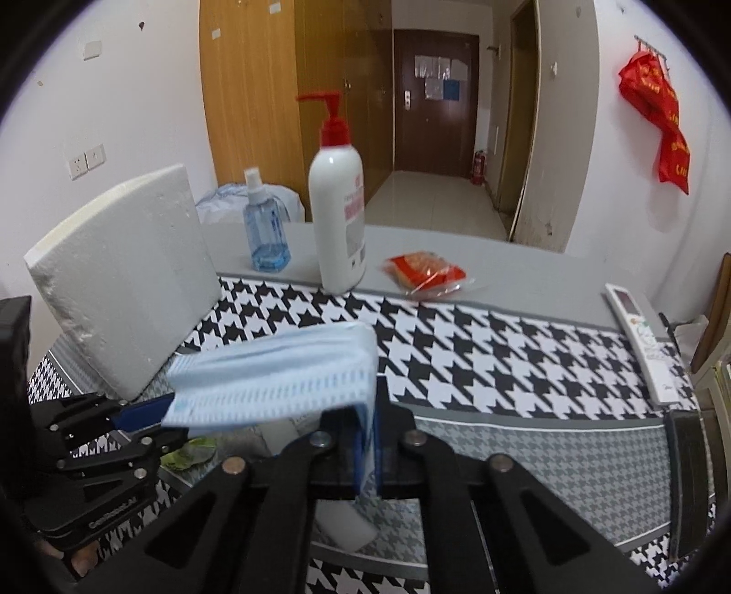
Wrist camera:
Input: Which is the more distant of the spot at pixel (300, 107) and the spot at pixel (412, 290)?
Output: the spot at pixel (300, 107)
Input: Is the spot at pixel (468, 271) more remote from the camera than the spot at pixel (399, 336)? (Y/N)
Output: Y
Input: What depth does the camera see the spot at pixel (156, 363) at?
Output: 21.3 centimetres
Input: Is the spot at pixel (557, 130) nearer to the camera than the spot at pixel (171, 467), or the other way round?
Output: the spot at pixel (171, 467)
Input: how far away is the spot at pixel (468, 271) from the spot at pixel (300, 107)
Output: 120.8 centimetres
Input: Between the spot at pixel (156, 363) and the spot at pixel (412, 290), what's the distance?
Output: 26.8 centimetres
Input: I need the actual distance from the spot at pixel (557, 130) to the spot at pixel (399, 336), not the on-screen one.
Output: 154.9 centimetres
